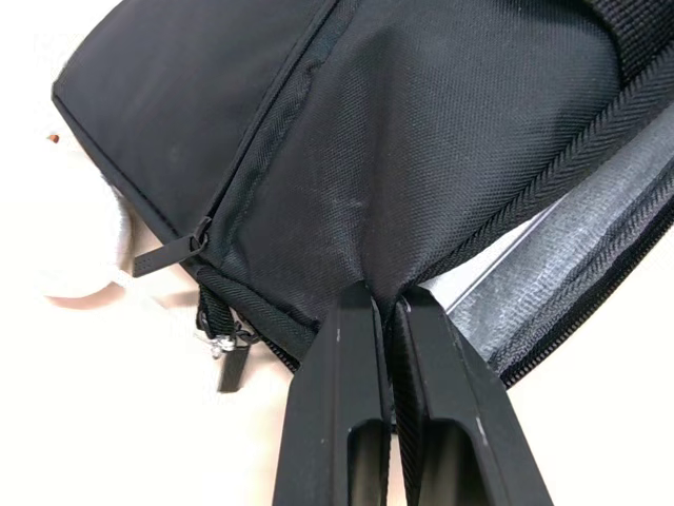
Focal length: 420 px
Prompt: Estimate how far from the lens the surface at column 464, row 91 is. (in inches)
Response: About 3.6 in

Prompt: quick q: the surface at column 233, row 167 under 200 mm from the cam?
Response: Yes

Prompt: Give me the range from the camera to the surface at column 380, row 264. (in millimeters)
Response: About 91 mm

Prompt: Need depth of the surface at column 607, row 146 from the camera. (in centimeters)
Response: About 8.9 cm

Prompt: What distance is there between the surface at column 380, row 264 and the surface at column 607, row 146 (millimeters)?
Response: About 55 mm

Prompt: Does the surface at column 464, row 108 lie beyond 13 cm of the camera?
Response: No

